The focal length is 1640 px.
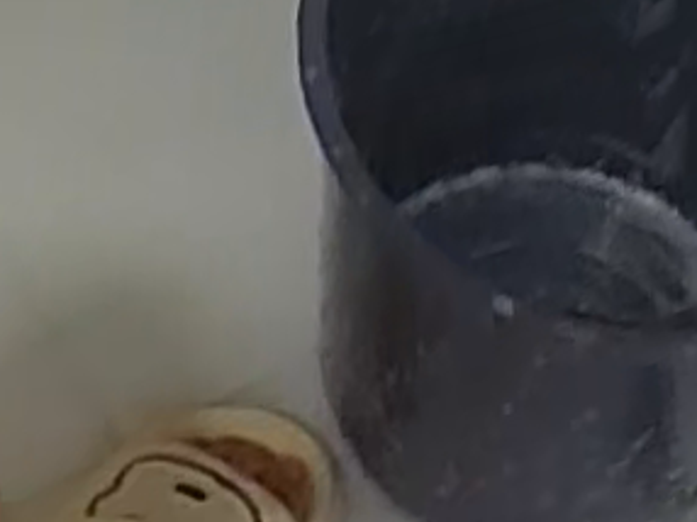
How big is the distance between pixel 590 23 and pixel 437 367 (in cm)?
23.8

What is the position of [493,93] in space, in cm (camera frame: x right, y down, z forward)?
(7.0, -8.1, 79.2)

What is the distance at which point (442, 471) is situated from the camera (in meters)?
0.670

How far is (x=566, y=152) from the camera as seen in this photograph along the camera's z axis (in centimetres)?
83.0

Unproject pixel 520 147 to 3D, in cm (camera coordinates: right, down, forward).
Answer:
(8.6, -5.7, 82.3)

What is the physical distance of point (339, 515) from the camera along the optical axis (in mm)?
730

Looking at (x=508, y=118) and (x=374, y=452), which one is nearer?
(x=374, y=452)

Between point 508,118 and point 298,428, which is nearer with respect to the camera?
point 298,428

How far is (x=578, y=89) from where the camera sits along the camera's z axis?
0.801 meters

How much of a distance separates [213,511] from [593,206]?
0.268 meters

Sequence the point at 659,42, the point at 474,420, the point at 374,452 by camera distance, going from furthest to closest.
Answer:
the point at 659,42, the point at 374,452, the point at 474,420

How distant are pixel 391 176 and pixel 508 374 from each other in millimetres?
270

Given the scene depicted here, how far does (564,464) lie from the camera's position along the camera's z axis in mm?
636

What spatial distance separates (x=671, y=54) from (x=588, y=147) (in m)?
0.072

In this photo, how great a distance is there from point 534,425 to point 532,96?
0.827ft

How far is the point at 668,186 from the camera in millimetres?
831

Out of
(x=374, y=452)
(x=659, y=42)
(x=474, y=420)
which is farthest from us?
(x=659, y=42)

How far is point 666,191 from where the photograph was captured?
2.730ft

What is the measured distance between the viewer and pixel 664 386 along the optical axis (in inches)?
22.14

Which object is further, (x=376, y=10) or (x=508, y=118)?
(x=508, y=118)

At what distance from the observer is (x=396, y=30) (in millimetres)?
741

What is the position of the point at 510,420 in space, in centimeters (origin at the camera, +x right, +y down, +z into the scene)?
(5.8, 5.7, 58.3)

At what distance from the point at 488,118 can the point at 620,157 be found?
81 mm
